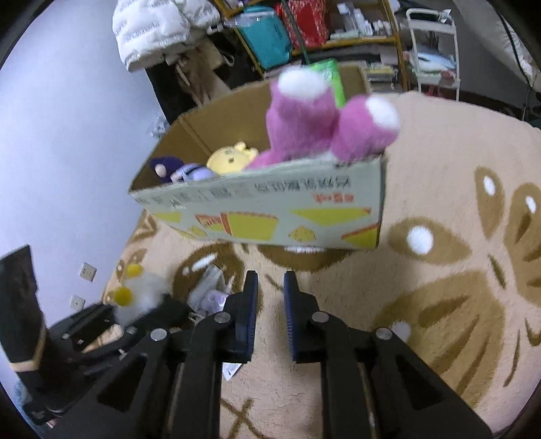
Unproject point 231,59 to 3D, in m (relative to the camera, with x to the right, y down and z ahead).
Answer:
(-0.198, -0.870, 0.839)

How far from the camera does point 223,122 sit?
252mm

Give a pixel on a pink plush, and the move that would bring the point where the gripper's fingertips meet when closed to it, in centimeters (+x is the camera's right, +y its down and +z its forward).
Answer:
(318, 124), offset (2.0, -7.9, -5.0)

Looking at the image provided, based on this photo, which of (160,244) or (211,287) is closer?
(211,287)

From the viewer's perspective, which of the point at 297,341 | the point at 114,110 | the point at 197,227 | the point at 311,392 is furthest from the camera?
the point at 114,110

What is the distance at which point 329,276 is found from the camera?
6.94 inches

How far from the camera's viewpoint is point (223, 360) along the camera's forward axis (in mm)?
65

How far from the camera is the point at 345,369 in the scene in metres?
0.049

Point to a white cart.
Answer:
[432, 47]

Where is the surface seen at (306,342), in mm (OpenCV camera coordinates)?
(14, 43, 67)

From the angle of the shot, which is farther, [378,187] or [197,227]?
[197,227]

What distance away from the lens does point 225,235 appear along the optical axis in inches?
8.57

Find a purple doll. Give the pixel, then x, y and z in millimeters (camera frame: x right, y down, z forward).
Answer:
[166, 166], at (-106, -59, 191)

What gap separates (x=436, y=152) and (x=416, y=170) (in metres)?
0.050

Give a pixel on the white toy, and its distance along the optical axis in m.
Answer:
[142, 293], 0.129 m

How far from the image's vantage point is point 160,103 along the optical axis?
81.4 centimetres

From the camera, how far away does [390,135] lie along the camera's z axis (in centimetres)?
7.1

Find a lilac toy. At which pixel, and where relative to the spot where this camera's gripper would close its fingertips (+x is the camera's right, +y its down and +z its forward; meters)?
(211, 297), offset (-0.065, 0.045, 0.087)

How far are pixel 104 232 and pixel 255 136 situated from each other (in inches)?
43.33

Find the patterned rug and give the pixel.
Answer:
(456, 270)

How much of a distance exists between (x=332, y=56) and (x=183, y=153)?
89.4 centimetres

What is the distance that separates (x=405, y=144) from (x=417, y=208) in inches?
3.97

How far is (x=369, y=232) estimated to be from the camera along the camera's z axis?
0.141m
